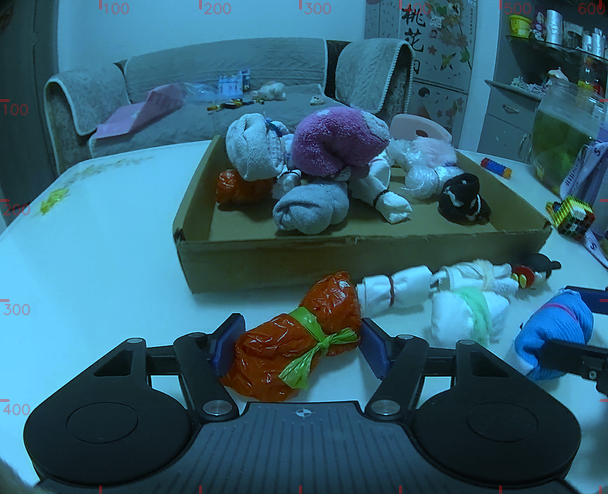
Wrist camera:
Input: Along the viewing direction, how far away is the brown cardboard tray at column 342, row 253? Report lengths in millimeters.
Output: 169 millimetres.
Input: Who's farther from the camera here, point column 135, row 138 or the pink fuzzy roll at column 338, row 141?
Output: Point column 135, row 138.
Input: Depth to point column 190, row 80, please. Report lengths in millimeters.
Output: 1221 millimetres.
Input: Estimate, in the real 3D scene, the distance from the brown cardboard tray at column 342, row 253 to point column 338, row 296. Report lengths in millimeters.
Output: 36 millimetres.
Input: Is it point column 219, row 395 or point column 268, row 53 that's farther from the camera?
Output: Point column 268, row 53.
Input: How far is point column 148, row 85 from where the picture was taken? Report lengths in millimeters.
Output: 1176 millimetres.
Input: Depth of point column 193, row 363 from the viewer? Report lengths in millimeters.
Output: 81 millimetres.
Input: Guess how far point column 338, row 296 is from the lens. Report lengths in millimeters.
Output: 142 millimetres.
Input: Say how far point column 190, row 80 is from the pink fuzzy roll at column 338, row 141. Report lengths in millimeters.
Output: 1474 millimetres.
